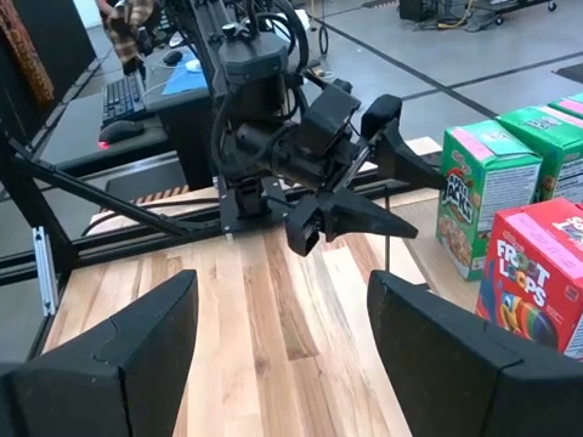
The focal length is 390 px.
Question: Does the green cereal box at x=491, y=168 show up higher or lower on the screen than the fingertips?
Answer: Higher.

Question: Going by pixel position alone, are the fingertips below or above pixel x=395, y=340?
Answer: Above.

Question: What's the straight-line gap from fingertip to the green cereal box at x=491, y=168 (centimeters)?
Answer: 25.1 cm.

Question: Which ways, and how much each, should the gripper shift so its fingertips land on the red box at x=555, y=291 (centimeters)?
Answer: Right by 15.4 cm, down by 5.4 cm, forward by 8.7 cm.

